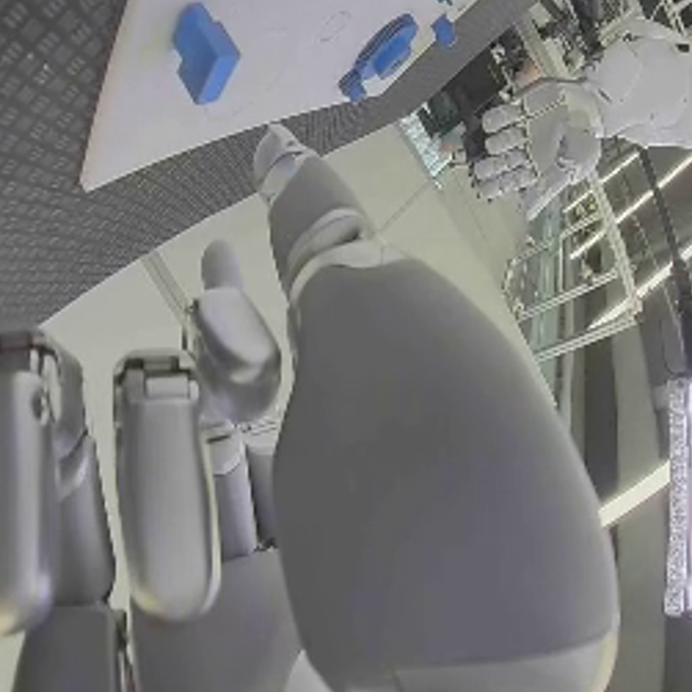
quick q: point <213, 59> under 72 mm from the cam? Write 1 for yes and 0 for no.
0
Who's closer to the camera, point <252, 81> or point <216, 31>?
Point <216, 31>.
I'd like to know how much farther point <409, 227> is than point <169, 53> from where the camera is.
1313 mm.
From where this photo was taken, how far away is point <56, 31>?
78 mm.
